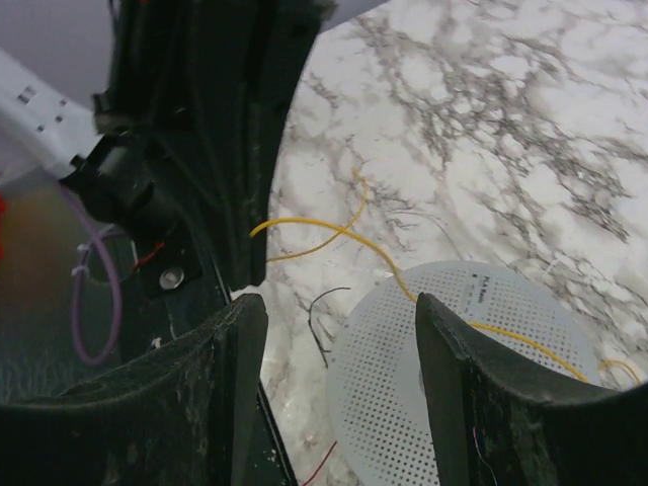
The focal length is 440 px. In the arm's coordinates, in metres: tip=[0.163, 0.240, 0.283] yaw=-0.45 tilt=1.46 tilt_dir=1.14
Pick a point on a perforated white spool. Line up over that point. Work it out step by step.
Perforated white spool: pixel (378, 402)
Going straight down, the gripper lands at: (405, 425)
Error right in the image ≈ -0.019 m
Error up in the image ≈ 0.018 m
Image right, in the arm's axes = (cos(yaw), sin(yaw)) = (cos(-0.45), sin(-0.45)) = (0.900, -0.435)
Image up, in the arm's axes = (-sin(yaw), cos(yaw)) = (0.435, 0.900)
Move = error right * image right + error up * image up = -0.019 * (0.900, -0.435) + 0.018 * (0.435, 0.900) = (-0.009, 0.024) m
Goal = tip + move = (0.163, 0.240) + (-0.009, 0.024) = (0.154, 0.264) m
Distance to move = sqrt((-0.009)^2 + 0.024^2) = 0.026 m
Lined up before the move (within 0.02 m)? 0.026 >= 0.02, so no
